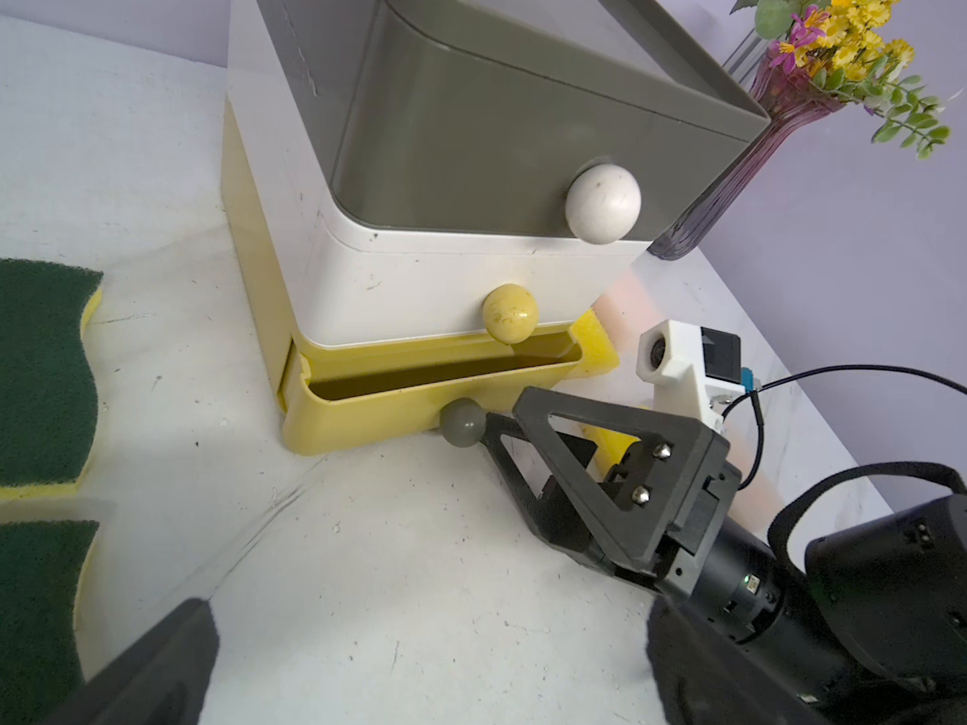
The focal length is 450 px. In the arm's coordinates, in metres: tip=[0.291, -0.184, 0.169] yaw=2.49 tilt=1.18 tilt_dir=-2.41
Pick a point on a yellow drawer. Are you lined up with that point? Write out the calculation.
Yellow drawer: pixel (410, 402)
Spot straight below the gripper: (302, 690)
Gap right in the image ≈ 0.028 m
Gap up in the image ≈ 0.125 m
Image right, in the arm's axes = (cos(yaw), sin(yaw)) = (cos(2.49), sin(2.49)) = (-0.795, 0.606)
Image up, in the arm's axes = (-sin(yaw), cos(yaw)) = (-0.606, -0.795)
Move = gap right * image right + gap up * image up = 0.028 * (-0.795, 0.606) + 0.125 * (-0.606, -0.795) = (-0.098, -0.082) m
Target = tip + move = (0.291, -0.184) + (-0.098, -0.082) = (0.193, -0.266) m
Length of the move = sqrt((-0.098)^2 + (-0.082)^2) = 0.128 m
Lined up (within 0.02 m)? 0.128 >= 0.02, so no
